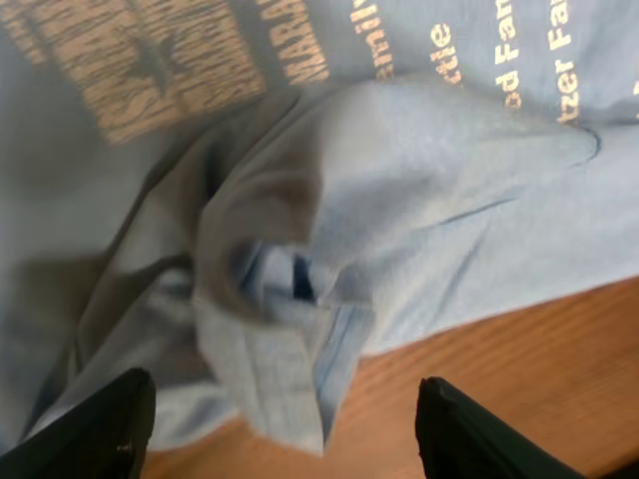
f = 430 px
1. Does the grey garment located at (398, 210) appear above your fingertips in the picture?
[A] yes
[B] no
[A] yes
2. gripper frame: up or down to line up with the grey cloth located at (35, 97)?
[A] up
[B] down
[A] up
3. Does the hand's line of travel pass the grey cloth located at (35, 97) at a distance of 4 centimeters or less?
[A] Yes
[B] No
[B] No
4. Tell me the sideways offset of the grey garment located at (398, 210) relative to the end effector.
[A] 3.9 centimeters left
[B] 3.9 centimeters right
[B] 3.9 centimeters right
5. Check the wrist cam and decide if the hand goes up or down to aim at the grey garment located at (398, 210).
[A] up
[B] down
[A] up
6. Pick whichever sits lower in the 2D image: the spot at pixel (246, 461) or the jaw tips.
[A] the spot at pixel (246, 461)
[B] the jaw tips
[A] the spot at pixel (246, 461)
